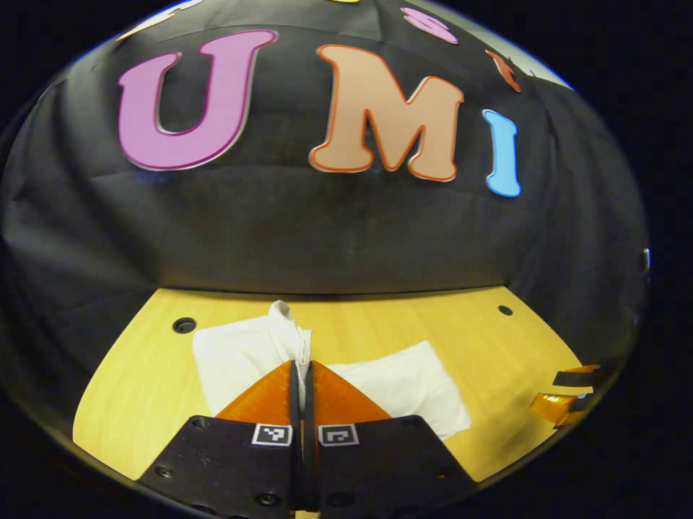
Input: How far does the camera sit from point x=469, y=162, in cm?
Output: about 40.6 cm
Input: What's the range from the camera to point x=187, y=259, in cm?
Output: about 40.6 cm
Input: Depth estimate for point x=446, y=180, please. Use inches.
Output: about 16.5 in
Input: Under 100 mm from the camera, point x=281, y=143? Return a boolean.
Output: false
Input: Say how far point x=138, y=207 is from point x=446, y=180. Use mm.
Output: about 621 mm
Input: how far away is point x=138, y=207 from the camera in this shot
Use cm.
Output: about 30.5 cm
